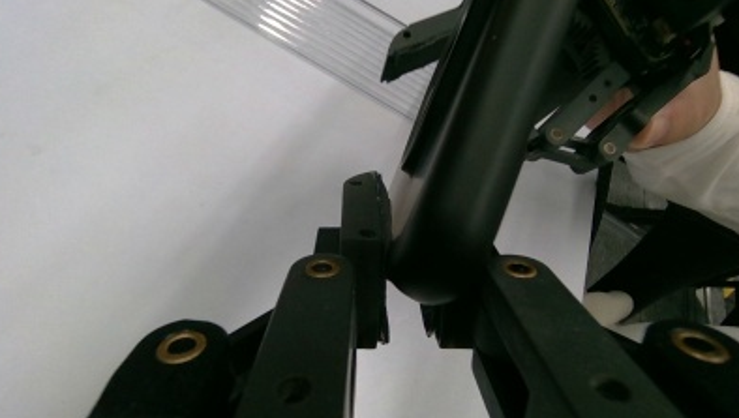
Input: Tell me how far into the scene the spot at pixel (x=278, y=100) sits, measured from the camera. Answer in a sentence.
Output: The depth of the spot at pixel (x=278, y=100) is 0.305 m.
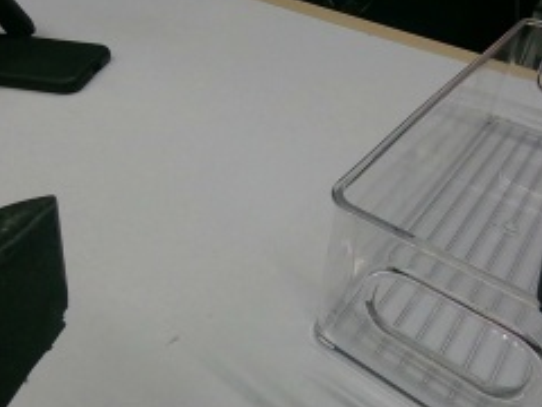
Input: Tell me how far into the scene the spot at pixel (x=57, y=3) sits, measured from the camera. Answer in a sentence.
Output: The depth of the spot at pixel (x=57, y=3) is 0.492 m.
